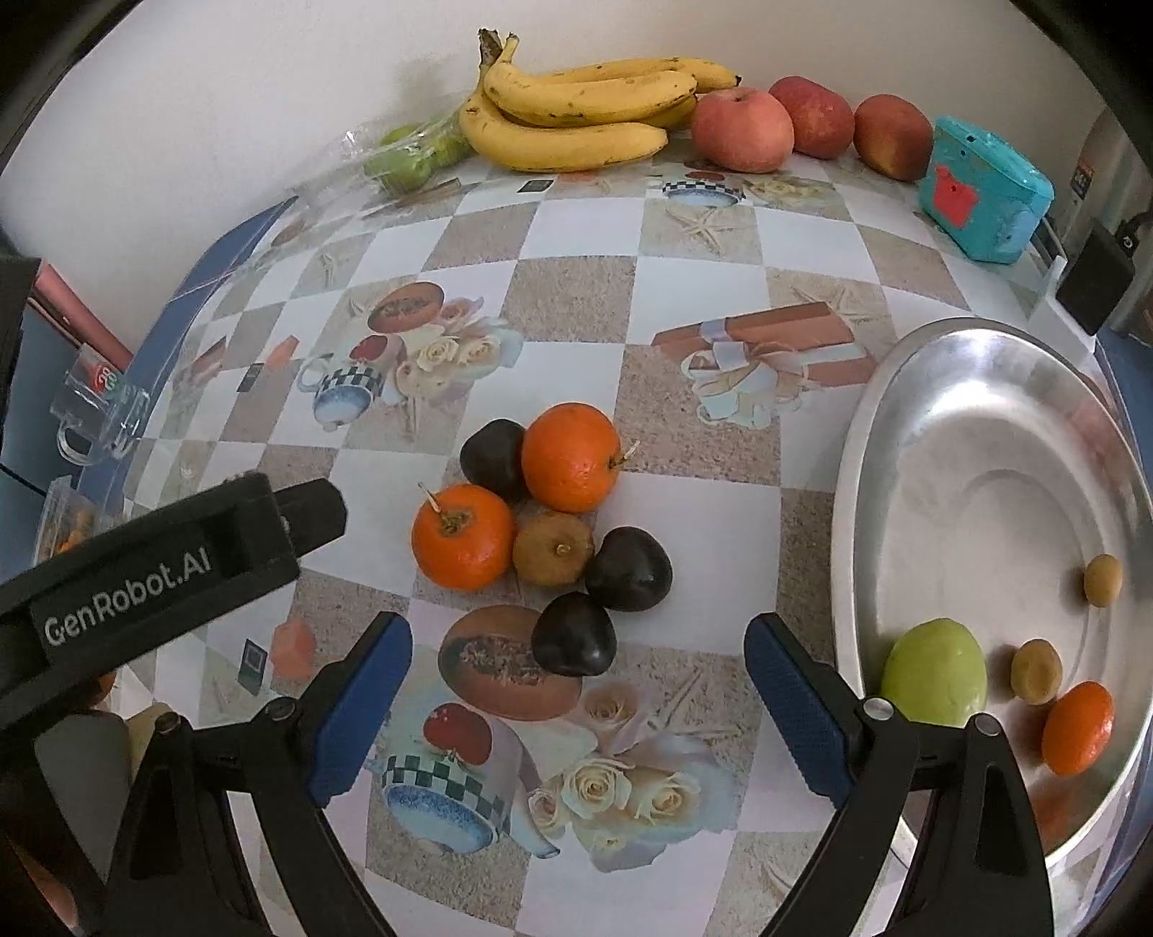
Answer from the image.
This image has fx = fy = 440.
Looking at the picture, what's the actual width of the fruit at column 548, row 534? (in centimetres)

roughly 2.5 centimetres

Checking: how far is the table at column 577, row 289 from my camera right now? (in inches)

roughly 8.0 inches

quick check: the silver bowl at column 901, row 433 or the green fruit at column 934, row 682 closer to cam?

the green fruit

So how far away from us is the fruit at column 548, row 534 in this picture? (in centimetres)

roughly 13.5 centimetres

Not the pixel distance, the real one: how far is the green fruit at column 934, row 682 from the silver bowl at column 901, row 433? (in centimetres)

roughly 9.5 centimetres

